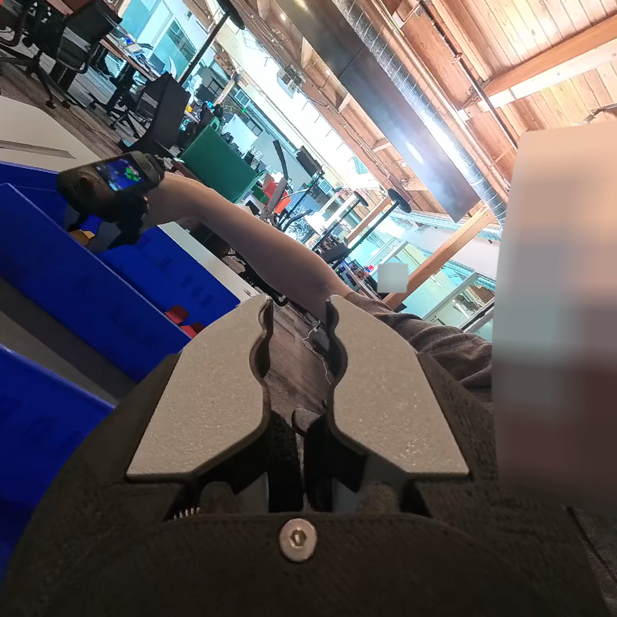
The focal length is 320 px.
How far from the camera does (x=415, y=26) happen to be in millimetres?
3597

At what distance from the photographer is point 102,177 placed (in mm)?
358

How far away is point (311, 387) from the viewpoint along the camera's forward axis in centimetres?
273.9

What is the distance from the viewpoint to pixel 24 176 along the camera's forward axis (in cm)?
36.7

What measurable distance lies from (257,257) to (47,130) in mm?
682

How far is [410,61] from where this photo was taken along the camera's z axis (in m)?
3.481

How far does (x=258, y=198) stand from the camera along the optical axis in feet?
13.015

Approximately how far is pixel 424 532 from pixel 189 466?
0.045 m

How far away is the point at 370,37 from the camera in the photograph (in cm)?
334.7

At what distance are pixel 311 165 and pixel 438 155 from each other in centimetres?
228.4

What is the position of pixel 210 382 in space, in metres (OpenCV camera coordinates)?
(-0.026, 0.020, 0.082)

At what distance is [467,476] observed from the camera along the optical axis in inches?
2.42

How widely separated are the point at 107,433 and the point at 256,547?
4.4 centimetres

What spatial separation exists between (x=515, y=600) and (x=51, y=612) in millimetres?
63

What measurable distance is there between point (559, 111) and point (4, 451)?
14.941ft

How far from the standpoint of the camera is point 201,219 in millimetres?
477

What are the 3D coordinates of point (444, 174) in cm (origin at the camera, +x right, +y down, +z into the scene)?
(181.7, -177.0, 438.4)

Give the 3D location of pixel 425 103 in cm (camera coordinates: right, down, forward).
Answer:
(124.0, -218.1, 353.3)
